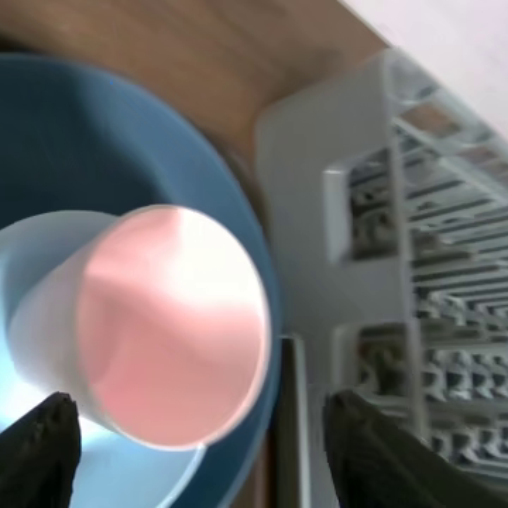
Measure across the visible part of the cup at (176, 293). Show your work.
Real size ≈ 7.4 cm
Edges: (95, 419), (221, 225)
Size in pixels = √((221 − 95)² + (419 − 225)²) = 231 px
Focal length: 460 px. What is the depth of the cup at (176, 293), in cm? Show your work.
Distance = focal length × real size / size in pixels = 460 × 7.4 / 231 = 14.7 cm
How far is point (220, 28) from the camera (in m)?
0.33
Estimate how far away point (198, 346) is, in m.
0.16
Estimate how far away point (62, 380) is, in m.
0.14
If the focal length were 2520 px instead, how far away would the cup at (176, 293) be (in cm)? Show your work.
Distance = focal length × real size / size in pixels = 2520 × 7.4 / 231 = 80.7 cm
